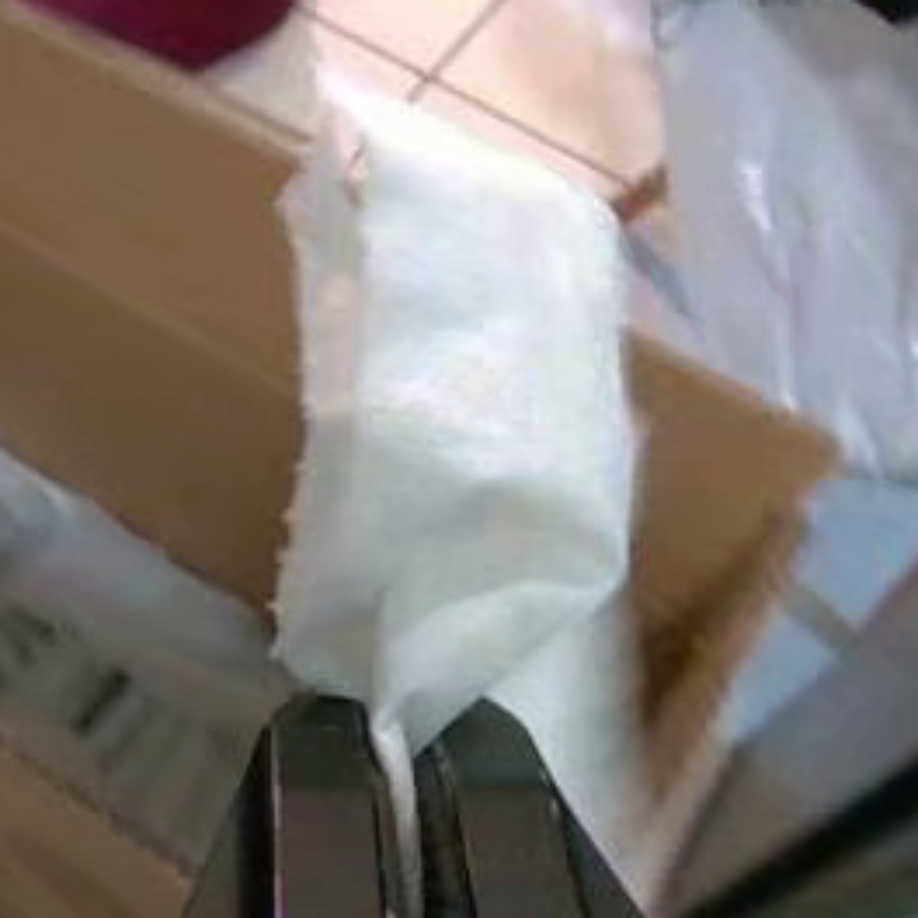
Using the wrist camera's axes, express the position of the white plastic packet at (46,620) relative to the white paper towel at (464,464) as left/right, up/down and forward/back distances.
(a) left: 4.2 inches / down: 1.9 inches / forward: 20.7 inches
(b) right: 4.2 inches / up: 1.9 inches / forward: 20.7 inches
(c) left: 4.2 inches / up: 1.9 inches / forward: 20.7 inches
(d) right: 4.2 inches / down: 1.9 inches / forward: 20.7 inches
(a)

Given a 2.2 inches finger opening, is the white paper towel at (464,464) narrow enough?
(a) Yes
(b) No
(a)

